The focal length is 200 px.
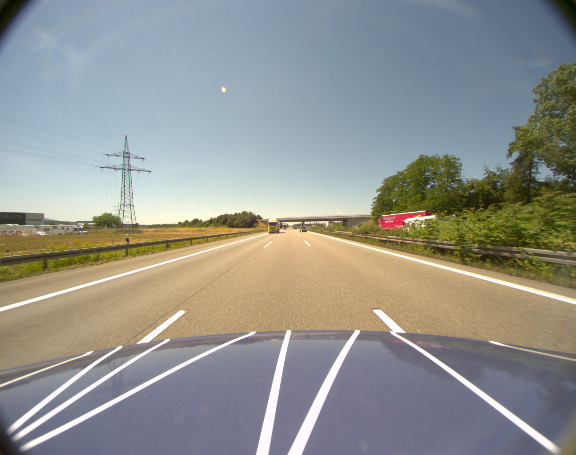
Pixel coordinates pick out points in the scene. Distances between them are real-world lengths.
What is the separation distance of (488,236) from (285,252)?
9401 mm

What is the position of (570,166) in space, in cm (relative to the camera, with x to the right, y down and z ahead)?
(4329, -970, 3111)

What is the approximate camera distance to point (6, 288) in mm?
6387

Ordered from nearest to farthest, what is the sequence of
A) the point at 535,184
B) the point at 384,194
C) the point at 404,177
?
the point at 535,184, the point at 404,177, the point at 384,194

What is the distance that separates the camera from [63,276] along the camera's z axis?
780cm

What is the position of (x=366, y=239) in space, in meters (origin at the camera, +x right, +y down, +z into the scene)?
(6.94, 0.86, 18.21)

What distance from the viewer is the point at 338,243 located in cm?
1841

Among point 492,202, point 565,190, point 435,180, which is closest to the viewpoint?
point 565,190

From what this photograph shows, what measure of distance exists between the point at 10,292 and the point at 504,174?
64.9 metres

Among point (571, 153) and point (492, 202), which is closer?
point (571, 153)

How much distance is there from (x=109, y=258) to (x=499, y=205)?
195 ft

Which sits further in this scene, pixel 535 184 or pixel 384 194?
pixel 384 194

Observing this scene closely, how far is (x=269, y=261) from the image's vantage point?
31.8 ft

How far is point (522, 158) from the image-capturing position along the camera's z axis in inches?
1382

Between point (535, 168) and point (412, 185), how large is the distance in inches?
851

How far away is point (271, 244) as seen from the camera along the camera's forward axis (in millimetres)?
18410

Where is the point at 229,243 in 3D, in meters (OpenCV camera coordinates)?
(-6.61, 1.46, 22.23)

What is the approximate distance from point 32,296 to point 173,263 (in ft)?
16.1

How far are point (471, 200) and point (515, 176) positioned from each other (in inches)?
384

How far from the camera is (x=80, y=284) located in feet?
21.5

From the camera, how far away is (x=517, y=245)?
5895mm

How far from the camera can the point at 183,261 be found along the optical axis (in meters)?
10.4
